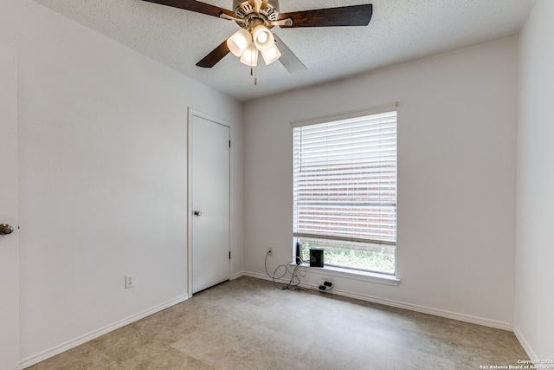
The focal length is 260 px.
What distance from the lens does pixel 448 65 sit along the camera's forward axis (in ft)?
8.20

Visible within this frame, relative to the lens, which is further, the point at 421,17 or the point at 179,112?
the point at 179,112

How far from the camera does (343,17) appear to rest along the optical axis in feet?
4.99

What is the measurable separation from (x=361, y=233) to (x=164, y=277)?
2.18 meters

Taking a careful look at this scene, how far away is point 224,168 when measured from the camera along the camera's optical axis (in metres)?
3.56

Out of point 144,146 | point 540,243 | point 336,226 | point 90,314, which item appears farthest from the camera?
point 336,226

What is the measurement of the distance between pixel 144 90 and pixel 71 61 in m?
0.60

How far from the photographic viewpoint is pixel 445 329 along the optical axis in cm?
226

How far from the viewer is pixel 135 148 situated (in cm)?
249

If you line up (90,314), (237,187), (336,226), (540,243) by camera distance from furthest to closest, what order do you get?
(237,187), (336,226), (90,314), (540,243)

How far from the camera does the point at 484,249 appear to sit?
92.2 inches

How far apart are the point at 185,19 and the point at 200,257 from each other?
2.45 metres

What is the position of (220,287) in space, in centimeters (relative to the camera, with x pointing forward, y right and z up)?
(332, -72, -129)

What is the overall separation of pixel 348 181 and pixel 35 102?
2.87m

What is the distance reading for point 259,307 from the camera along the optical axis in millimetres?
2719

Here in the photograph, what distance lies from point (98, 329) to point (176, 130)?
1.97m

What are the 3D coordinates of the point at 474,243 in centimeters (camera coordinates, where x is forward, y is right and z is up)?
(238, 180, -53)

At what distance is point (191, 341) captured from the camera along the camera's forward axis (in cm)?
208

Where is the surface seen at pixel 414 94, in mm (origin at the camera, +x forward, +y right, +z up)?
(2670, 1399, 927)

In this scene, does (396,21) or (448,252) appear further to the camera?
(448,252)

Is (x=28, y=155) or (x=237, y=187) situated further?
(x=237, y=187)

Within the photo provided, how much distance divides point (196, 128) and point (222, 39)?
3.74 feet

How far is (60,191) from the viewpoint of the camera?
1.98 metres
